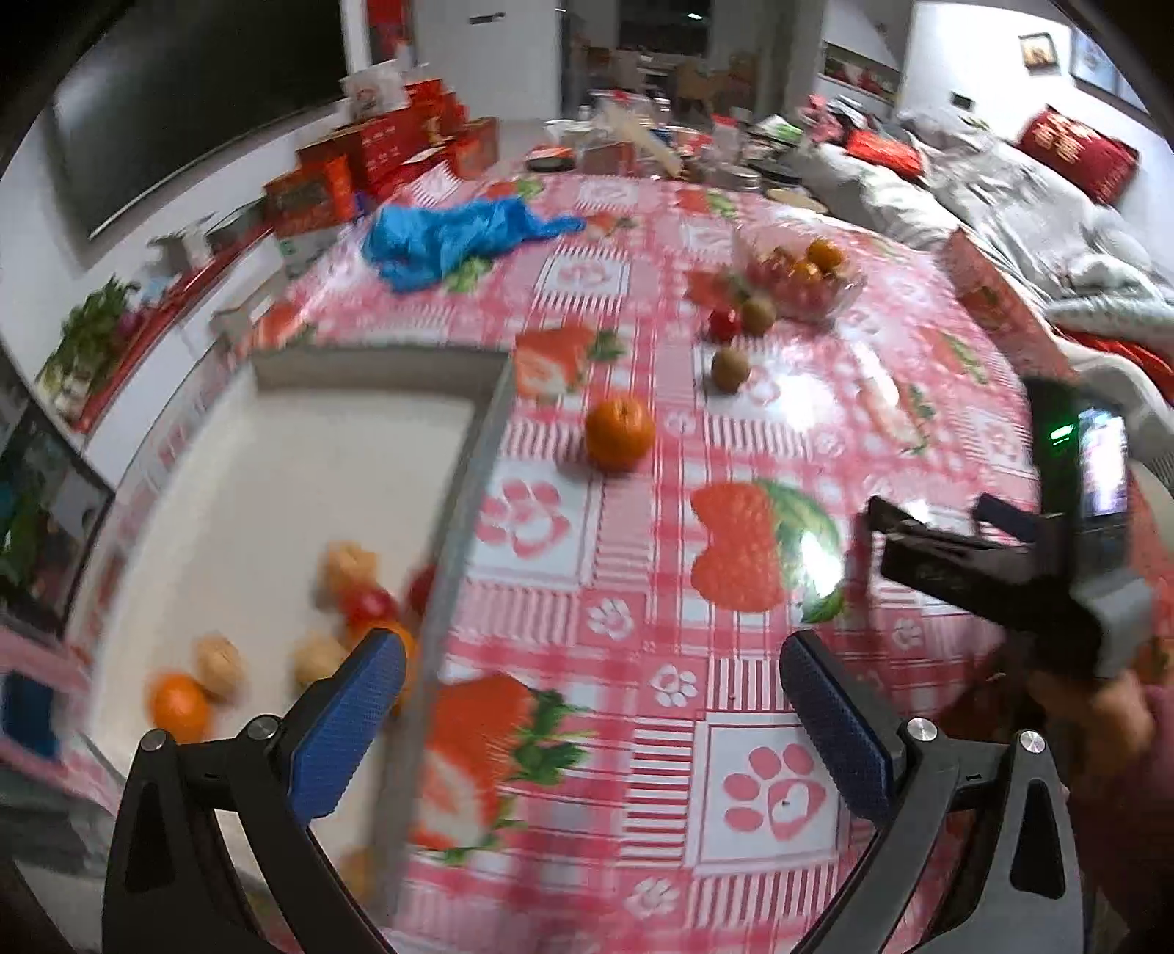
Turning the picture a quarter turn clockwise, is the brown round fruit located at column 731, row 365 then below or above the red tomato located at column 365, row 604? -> below
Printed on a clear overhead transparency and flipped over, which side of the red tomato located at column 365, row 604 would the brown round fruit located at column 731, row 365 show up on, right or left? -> left
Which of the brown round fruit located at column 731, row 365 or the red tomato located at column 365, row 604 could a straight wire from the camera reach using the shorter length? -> the red tomato
